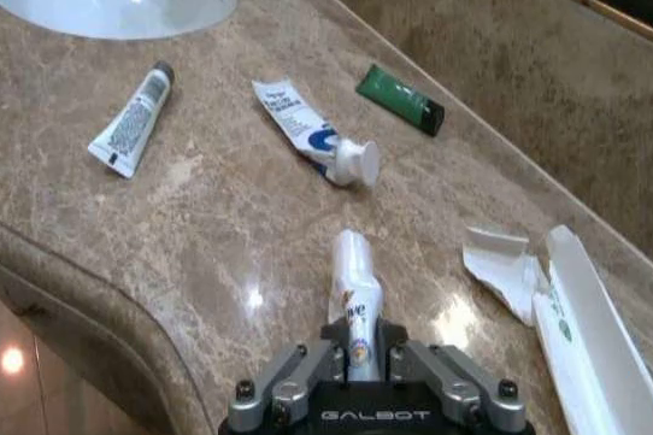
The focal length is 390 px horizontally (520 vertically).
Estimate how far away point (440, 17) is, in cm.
47.9
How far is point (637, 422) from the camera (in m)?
0.21
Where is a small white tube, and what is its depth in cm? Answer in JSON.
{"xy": [119, 145], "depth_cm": 31.9}
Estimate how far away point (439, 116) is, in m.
0.41
